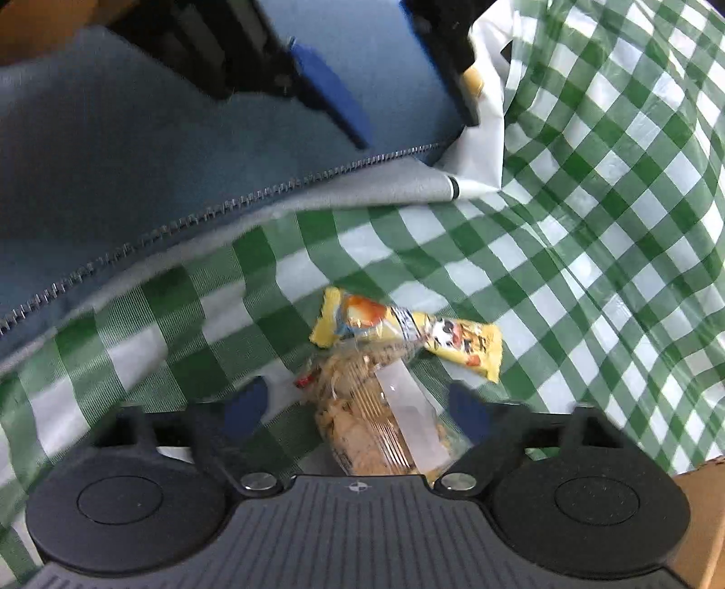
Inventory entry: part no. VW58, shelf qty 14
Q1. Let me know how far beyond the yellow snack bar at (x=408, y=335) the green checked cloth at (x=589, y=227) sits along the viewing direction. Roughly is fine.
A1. Around 5 inches deeper.

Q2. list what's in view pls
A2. A clear-wrapped brown snack, a yellow packet, a green and white checked cloth, a blue-grey zippered item and black gripper parts.

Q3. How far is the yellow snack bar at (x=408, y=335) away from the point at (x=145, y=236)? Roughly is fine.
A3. Close to 6 inches.

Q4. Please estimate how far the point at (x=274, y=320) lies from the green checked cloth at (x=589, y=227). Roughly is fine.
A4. ~14 inches

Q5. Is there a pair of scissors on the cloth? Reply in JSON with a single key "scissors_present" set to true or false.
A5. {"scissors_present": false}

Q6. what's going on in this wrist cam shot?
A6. A black gripper is positioned over a clear-wrapped brown snack and a small yellow packet on a green and white checked cloth, with a blue-grey zippered item behind them.

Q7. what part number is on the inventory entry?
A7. VW58

